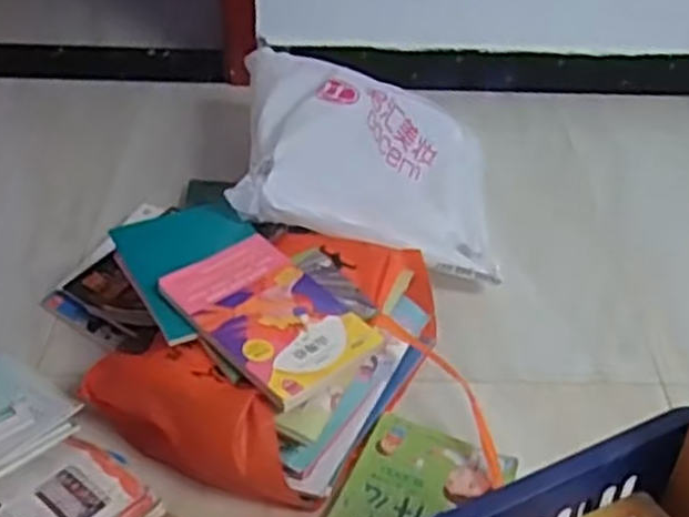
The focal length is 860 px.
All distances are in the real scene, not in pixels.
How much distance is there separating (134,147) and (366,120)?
423mm

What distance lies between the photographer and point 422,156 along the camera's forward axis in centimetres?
136.0

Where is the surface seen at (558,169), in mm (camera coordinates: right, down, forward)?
(381, -159, 1522)

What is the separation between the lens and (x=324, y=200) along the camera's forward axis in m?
1.142

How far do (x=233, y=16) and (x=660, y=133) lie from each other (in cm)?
81.4

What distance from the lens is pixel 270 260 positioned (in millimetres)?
1018

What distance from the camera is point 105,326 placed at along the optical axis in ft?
3.732

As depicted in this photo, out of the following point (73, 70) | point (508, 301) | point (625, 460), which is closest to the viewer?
point (625, 460)

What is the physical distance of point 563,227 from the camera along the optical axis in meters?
1.394

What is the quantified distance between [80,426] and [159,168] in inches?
22.52

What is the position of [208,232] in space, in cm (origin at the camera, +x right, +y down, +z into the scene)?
(-18.0, -3.4, 113.5)

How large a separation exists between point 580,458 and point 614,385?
510 millimetres

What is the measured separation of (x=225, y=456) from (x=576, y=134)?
101.5cm

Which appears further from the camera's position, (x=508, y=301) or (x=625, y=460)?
(x=508, y=301)

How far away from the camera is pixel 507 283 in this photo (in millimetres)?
1255

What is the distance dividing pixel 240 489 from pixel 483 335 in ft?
1.423

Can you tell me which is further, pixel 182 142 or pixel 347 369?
pixel 182 142

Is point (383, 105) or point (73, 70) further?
point (73, 70)

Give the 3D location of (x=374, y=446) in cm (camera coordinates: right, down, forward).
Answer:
(3.5, 21.8, 99.8)

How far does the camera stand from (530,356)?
3.790ft

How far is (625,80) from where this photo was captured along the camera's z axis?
1.716 m

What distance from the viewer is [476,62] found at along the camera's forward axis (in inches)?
66.75

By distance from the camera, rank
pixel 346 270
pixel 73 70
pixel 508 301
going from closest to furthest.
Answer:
pixel 346 270, pixel 508 301, pixel 73 70
